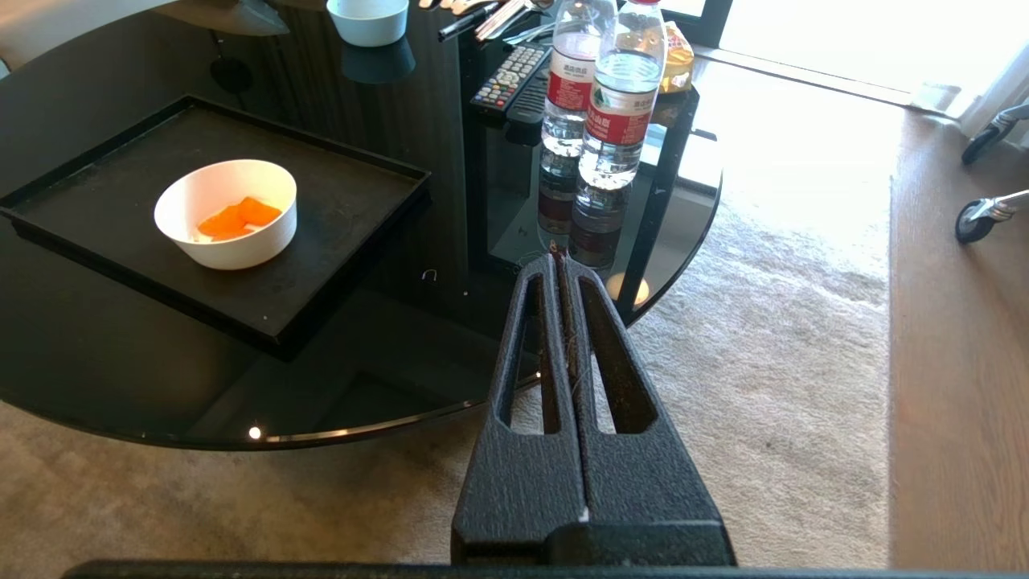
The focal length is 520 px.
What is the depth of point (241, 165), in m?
0.506
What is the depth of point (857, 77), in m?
1.681
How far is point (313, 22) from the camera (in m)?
0.822
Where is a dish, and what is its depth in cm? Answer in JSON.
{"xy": [226, 213], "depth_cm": 51.2}
